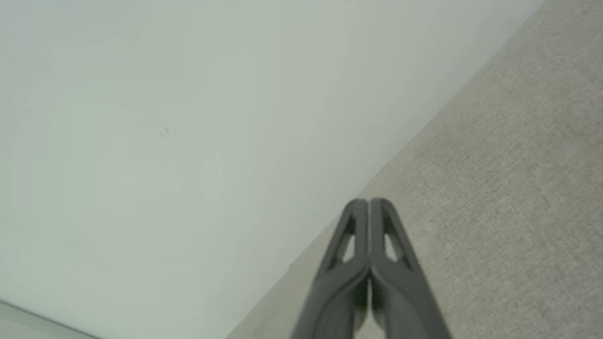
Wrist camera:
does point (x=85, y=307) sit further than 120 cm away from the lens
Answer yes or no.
No

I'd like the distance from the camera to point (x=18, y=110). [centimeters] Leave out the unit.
71.6

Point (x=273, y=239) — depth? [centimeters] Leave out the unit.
79.6

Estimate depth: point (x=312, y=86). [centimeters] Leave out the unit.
62.9

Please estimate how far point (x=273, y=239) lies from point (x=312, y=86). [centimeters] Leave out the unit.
32.4

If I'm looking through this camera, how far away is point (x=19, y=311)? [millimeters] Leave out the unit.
1012

